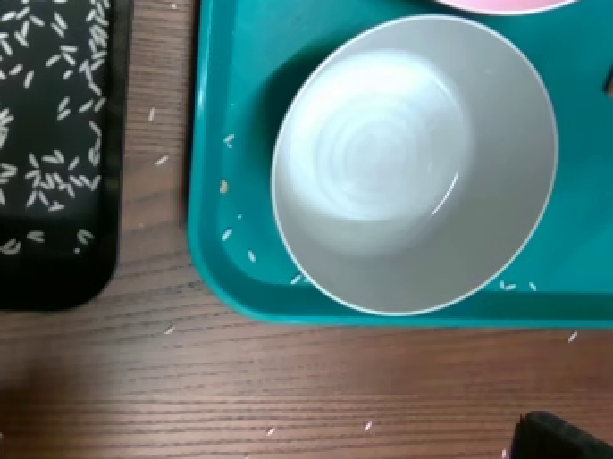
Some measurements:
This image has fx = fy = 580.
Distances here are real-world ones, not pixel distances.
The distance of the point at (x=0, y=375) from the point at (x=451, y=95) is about 0.245 metres.
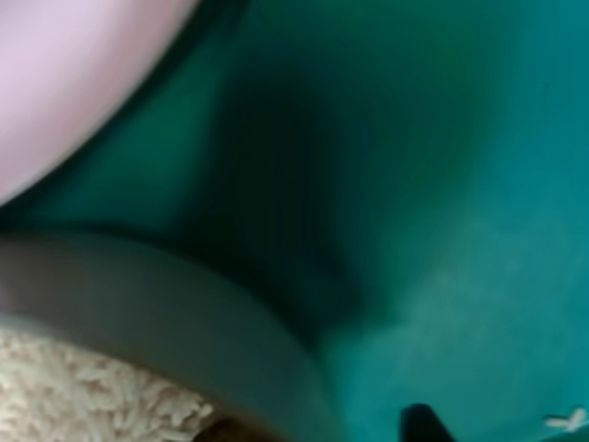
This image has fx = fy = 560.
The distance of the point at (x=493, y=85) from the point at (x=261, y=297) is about 0.058 metres.
